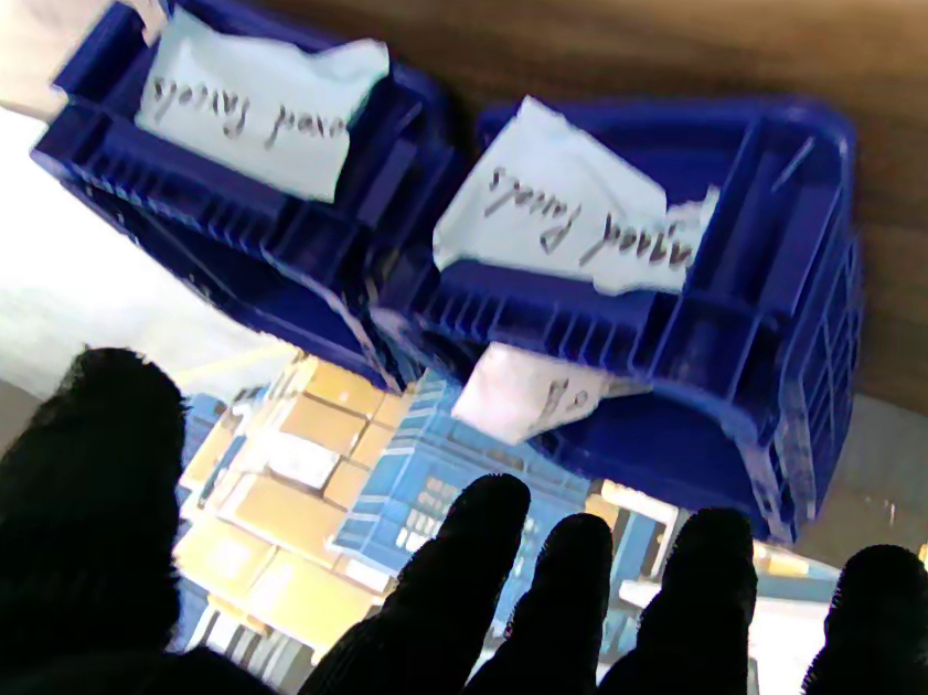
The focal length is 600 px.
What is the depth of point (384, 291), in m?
0.313
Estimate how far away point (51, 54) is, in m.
0.566
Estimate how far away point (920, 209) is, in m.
0.286
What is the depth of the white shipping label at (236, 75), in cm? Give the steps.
True size ≈ 12.1 cm
Edges: (160, 42), (348, 124)
Size in the image = √((348 − 160)² + (124 − 42)²) = 205 px
Distance = focal length × true size / size in the image = 600 × 12.1 / 205 = 35.4 cm
